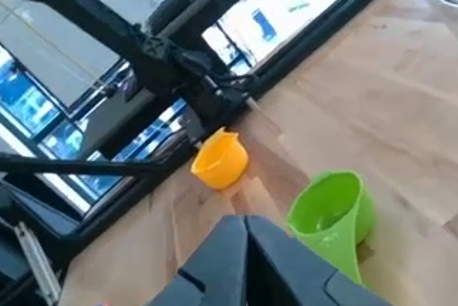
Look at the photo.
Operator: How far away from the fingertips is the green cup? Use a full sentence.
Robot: Distance from the claw tips to the green cup is estimated at 23.2 cm.
